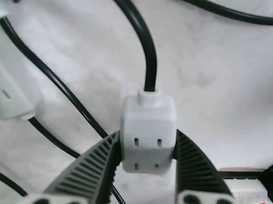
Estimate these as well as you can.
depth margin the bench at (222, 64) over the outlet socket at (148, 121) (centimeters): 3.8
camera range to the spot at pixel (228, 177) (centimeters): 21.2
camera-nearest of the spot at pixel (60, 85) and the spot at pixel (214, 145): spot at pixel (60, 85)
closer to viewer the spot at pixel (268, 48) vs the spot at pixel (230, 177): spot at pixel (268, 48)
